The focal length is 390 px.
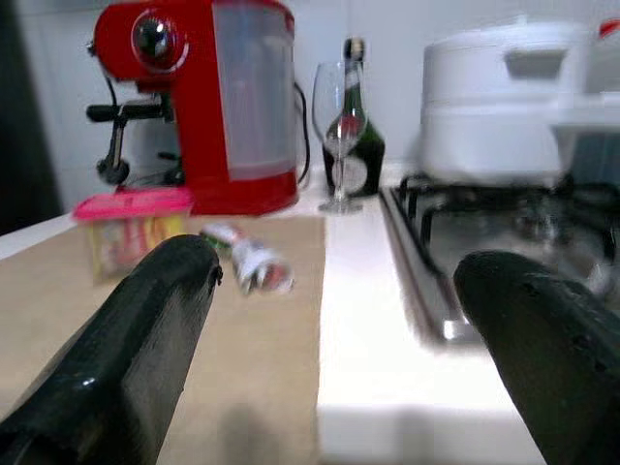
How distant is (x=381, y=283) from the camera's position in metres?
0.31

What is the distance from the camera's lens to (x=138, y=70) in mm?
493

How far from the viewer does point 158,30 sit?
46.4 cm

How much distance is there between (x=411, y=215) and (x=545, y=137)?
168 mm

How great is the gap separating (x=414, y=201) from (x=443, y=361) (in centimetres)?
28.0

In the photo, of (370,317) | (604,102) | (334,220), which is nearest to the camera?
(370,317)

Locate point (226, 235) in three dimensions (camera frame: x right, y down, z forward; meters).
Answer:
(-0.075, 0.004, 0.358)

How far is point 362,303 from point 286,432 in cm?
11.7

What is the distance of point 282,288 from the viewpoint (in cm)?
29.9

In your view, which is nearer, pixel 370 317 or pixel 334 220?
pixel 370 317

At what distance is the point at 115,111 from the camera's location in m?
0.60

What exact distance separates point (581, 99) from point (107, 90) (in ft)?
2.45

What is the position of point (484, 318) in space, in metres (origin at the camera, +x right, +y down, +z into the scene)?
(0.042, 0.020, 0.091)

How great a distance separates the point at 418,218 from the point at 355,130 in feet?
0.58

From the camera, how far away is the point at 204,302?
9.4cm

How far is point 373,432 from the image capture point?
190 mm

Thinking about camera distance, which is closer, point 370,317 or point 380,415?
point 380,415

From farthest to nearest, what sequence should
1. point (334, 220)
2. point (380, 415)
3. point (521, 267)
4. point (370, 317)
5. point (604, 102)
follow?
point (334, 220)
point (604, 102)
point (370, 317)
point (380, 415)
point (521, 267)

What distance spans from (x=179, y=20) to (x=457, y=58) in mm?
333

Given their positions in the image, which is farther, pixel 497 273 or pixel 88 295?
pixel 88 295

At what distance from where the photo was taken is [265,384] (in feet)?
0.67

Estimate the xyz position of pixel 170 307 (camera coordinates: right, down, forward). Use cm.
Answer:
(-2.5, 1.4, 7.1)

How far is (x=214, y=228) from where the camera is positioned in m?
0.38
